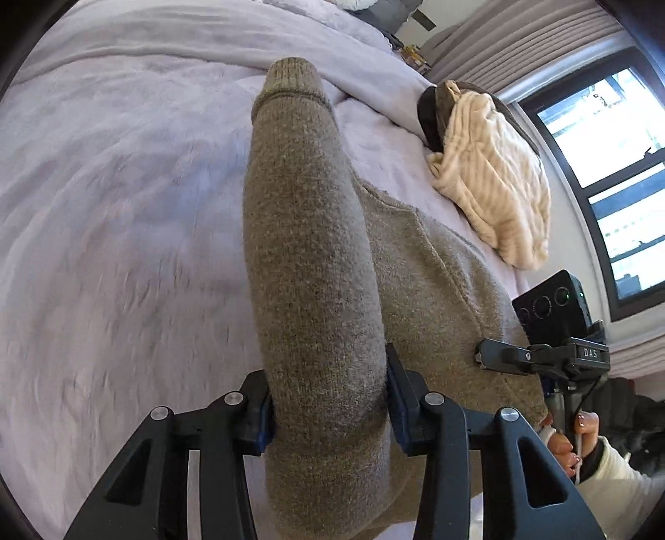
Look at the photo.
Prompt: Find the depth of the cream striped garment at [494, 183]. Measure in mm.
Response: 449 millimeters

Prompt: Compare the depth of the grey-brown knit sweater at [315, 257] and the bed at [124, 232]; which is closer to the camera?
Response: the grey-brown knit sweater

Prompt: The point at [401, 143] and the point at [222, 104]: which is further from the camera?
Response: the point at [401, 143]

Prompt: Which one's further back, the point at [125, 385] or the point at [291, 354]?
Response: the point at [125, 385]

Prompt: Which has the larger depth value, the point at [346, 241] or the point at [221, 137]?
Response: the point at [221, 137]

Prompt: Straight-line distance, the bed at [124, 232] to the grey-brown knit sweater at [315, 257] in mm?
Response: 178 millimeters

Prompt: Could you estimate how far the point at [310, 126] is from the camera in mm?
Response: 90 millimeters

Prompt: Now find how far the point at [310, 126] is from the cream striped garment at [494, 183]. Measure in mm.
Response: 532 millimeters

